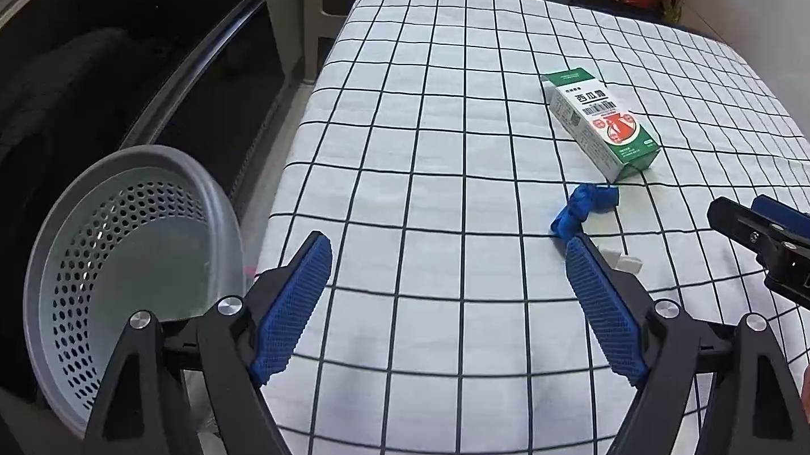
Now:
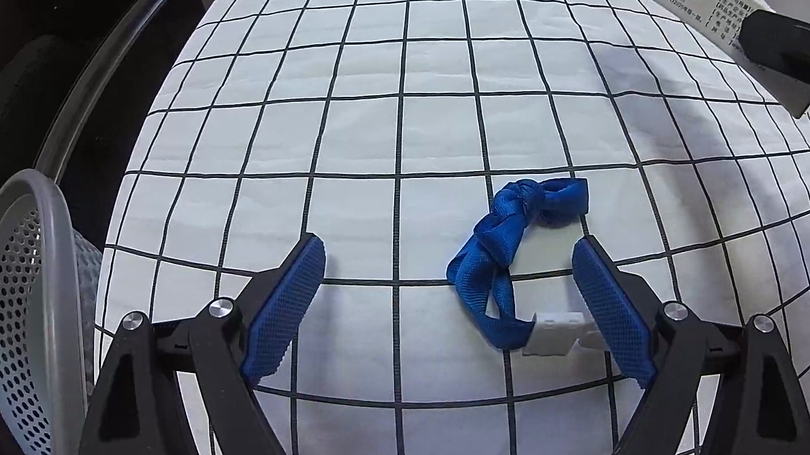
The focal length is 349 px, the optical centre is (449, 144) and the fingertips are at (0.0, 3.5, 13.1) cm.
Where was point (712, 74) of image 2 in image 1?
[700, 134]
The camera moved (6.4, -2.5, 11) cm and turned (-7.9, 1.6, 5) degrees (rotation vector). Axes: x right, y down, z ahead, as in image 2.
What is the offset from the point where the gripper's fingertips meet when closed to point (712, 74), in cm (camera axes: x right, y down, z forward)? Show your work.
In image 1: (700, 134)
Lens distortion: too large to triangulate
Depth ≈ 20.1 cm
Right of the camera ≈ 19.5 cm
Down from the camera ≈ -5.2 cm
From the fingertips = (right, down, depth) − fingertips = (19.5, -5.2, 20.1) − (0.0, 3.5, 13.1) = (19.5, -8.7, 7.0) cm
Would closing now pinch that exact spot? no
